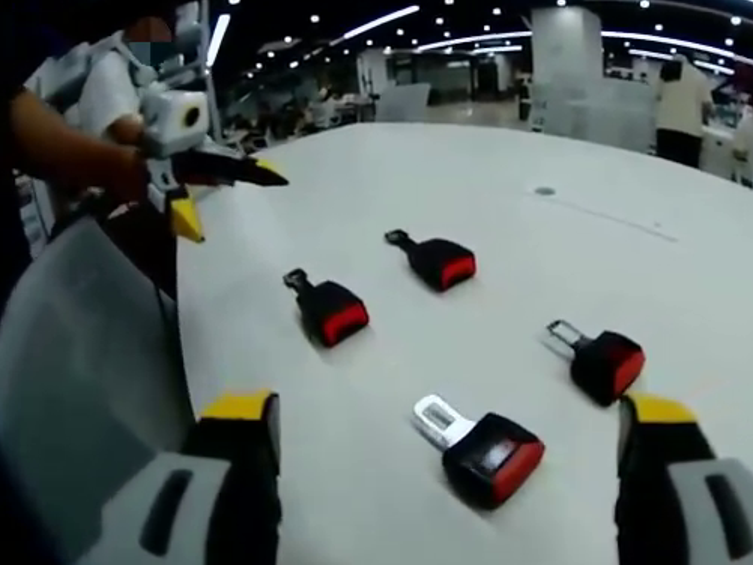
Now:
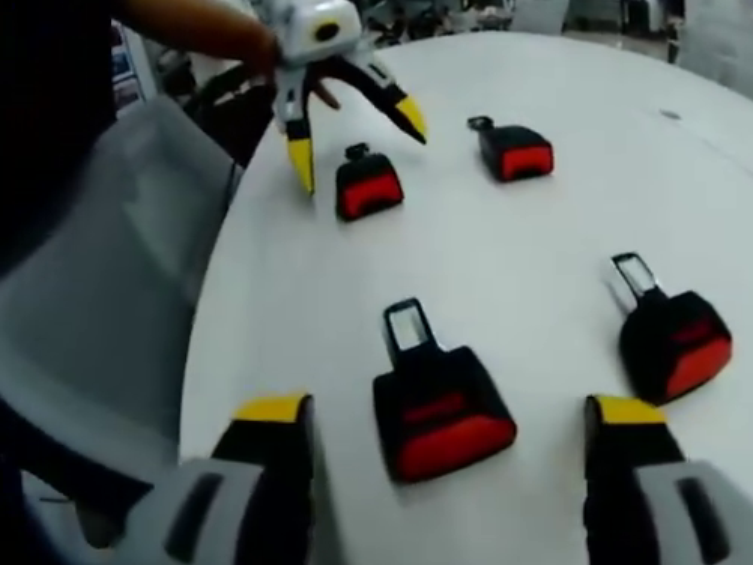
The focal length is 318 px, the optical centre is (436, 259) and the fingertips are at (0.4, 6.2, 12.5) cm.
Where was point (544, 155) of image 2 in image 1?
[469, 262]
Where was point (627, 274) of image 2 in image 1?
[559, 334]
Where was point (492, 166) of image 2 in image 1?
[426, 278]
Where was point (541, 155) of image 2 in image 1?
[467, 263]
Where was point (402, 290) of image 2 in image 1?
[408, 393]
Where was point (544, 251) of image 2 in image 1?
[495, 336]
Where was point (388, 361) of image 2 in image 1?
[428, 446]
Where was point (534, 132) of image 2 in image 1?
[453, 243]
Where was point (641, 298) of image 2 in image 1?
[575, 346]
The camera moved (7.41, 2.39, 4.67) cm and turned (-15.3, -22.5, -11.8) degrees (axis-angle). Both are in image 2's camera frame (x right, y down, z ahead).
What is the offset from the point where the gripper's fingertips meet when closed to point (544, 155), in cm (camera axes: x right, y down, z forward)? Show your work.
Same point in image 1: (469, 262)
Lens distortion: too large to triangulate
Depth ≈ 23.2 cm
Right of the camera ≈ 8.6 cm
Down from the camera ≈ -8.2 cm
From the fingertips = (right, down, depth) - fingertips = (8.6, -8.2, 23.2) - (0.4, 6.2, 12.5) = (8.2, -14.4, 10.7) cm
Between the fingers? no
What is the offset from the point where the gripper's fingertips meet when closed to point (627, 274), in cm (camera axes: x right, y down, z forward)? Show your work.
Same point in image 1: (559, 334)
Lens distortion: too large to triangulate
Depth ≈ 15.0 cm
Right of the camera ≈ 10.4 cm
Down from the camera ≈ 0.8 cm
From the fingertips = (right, down, depth) - fingertips = (10.4, 0.8, 15.0) - (0.4, 6.2, 12.5) = (10.0, -5.4, 2.5) cm
Between the fingers? no
